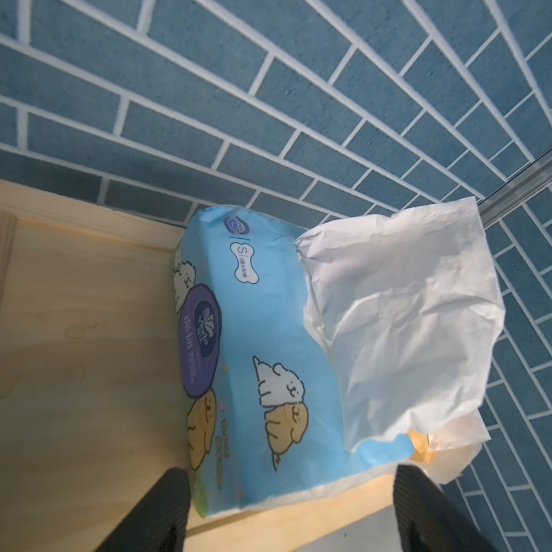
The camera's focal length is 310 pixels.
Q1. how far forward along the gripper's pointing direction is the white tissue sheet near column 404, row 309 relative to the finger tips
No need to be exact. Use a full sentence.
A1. The forward offset of the white tissue sheet near column 404, row 309 from the gripper's fingertips along the tool axis is 7 centimetres.

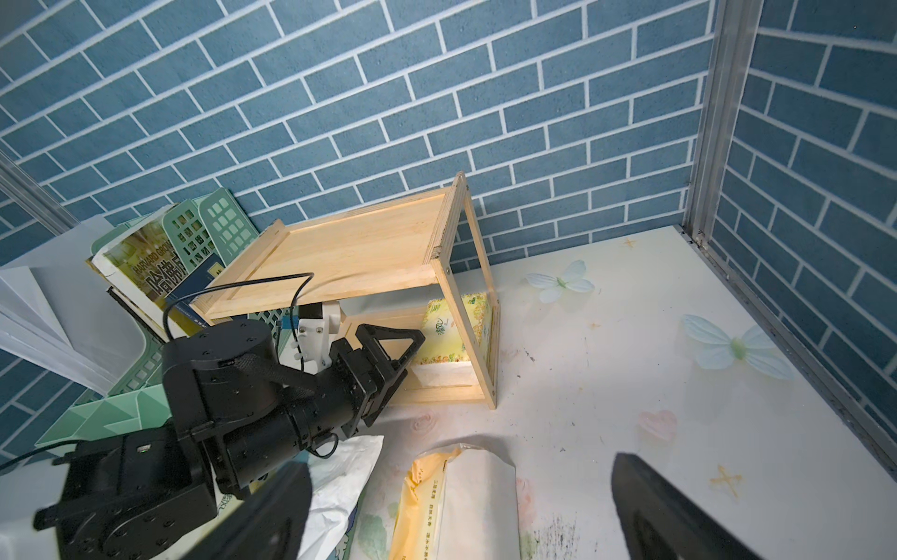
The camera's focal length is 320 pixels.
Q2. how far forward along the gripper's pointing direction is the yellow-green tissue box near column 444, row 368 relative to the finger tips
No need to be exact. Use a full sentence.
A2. The forward offset of the yellow-green tissue box near column 444, row 368 from the gripper's fingertips along the tool axis is 26 centimetres.

